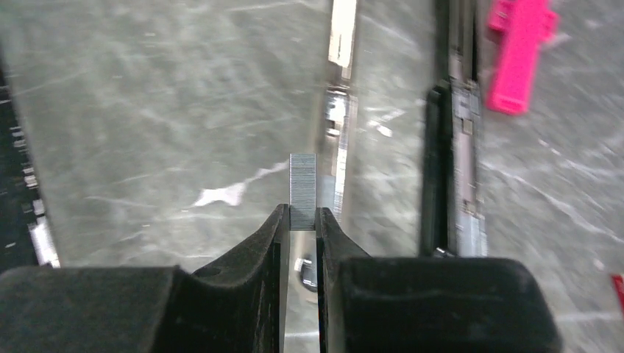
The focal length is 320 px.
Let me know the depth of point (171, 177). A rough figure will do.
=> about 24 centimeters
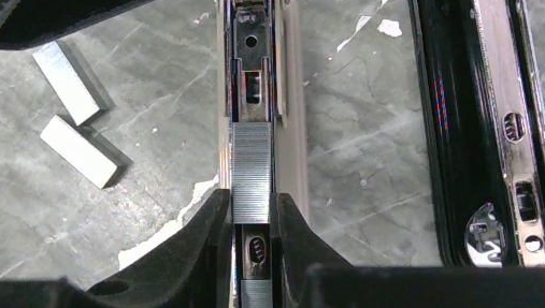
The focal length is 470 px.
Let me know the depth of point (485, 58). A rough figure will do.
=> about 15 centimeters
